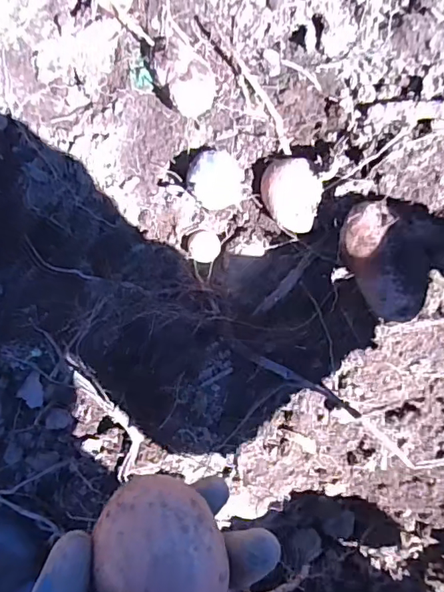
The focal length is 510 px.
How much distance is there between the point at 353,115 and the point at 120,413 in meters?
0.325

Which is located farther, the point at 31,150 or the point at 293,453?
the point at 293,453

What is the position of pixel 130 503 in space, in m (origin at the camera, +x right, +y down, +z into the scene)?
(-0.039, 0.088, 0.212)

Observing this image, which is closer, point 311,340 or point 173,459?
point 173,459

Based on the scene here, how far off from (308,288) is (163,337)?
142 millimetres

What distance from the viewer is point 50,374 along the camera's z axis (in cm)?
44.0

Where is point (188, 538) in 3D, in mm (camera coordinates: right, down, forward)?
(-13, 98, 202)

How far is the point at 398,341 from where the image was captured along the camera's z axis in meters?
0.482

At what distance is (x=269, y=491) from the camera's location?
0.505m

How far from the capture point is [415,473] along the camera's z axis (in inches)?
22.40

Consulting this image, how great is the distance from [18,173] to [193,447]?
0.281 m

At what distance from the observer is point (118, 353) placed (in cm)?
48.7

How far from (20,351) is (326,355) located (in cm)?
27.9

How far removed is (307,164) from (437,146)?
10.6 cm

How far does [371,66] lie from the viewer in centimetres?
43.9

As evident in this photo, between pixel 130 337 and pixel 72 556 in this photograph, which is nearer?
pixel 72 556

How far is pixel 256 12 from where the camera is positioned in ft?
1.422

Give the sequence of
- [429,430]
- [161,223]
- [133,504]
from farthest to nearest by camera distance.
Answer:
[429,430] → [161,223] → [133,504]

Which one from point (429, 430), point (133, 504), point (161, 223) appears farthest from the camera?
point (429, 430)

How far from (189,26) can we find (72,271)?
23.3 cm

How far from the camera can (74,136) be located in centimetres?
45.2

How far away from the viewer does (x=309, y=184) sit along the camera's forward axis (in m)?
0.454

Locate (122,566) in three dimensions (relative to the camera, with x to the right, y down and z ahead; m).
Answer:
(-0.041, 0.110, 0.202)
